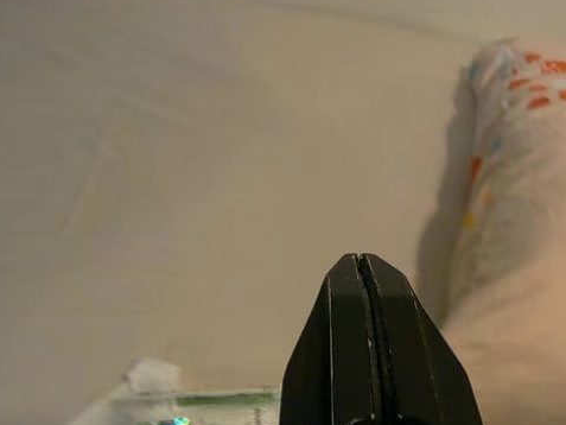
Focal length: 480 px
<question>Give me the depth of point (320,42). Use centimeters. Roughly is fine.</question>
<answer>82 centimeters</answer>
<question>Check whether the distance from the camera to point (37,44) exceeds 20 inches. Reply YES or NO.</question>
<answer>YES</answer>
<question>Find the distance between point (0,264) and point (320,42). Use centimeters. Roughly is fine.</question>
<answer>58 centimeters</answer>
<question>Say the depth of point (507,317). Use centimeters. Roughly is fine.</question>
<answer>32 centimeters</answer>
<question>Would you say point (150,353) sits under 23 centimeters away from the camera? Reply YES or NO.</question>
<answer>NO</answer>
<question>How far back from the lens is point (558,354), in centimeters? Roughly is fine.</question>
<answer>30 centimeters</answer>
